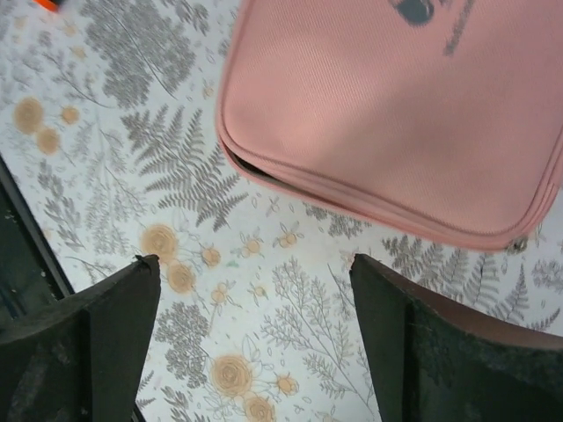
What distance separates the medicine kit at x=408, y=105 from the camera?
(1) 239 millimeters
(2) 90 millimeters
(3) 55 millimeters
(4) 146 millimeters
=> (1)
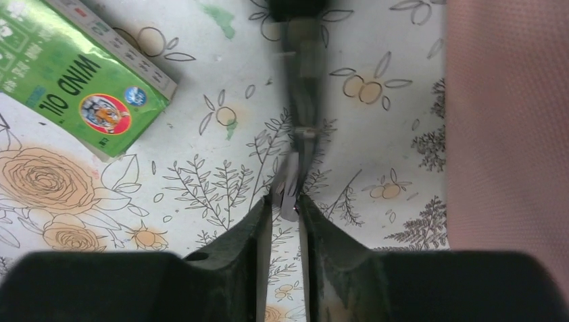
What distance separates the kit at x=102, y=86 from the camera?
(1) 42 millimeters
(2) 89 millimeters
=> (2)
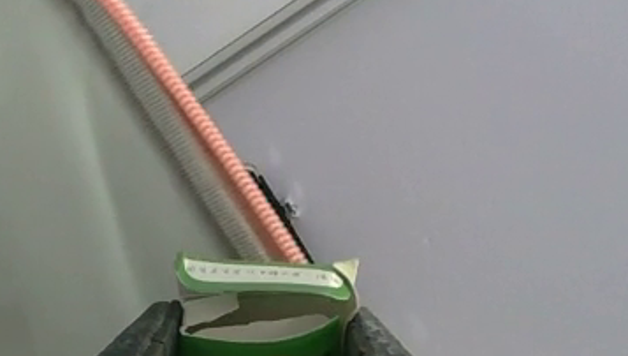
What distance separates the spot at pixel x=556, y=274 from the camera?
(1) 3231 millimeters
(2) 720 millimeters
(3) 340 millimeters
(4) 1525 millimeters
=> (2)
